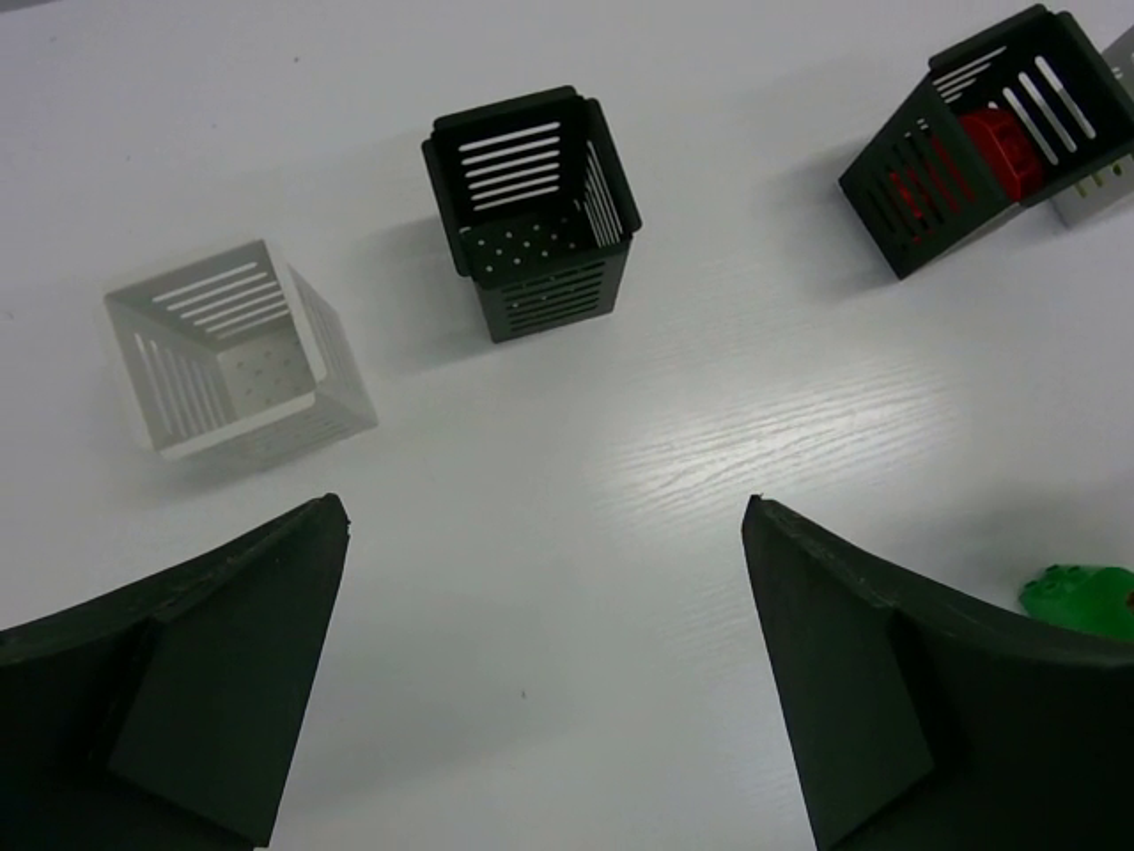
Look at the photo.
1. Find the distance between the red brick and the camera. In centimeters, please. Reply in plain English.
Relative to the camera, the red brick sits at a depth of 37.6 centimetres.
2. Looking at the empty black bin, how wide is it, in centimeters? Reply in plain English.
The breadth of the empty black bin is about 8.5 centimetres.
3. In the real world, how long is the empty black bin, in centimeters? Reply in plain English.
The span of the empty black bin along its longest direction is 12.2 centimetres.
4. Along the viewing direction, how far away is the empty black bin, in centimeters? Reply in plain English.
The distance between the camera and the empty black bin comes out to 42.0 centimetres.
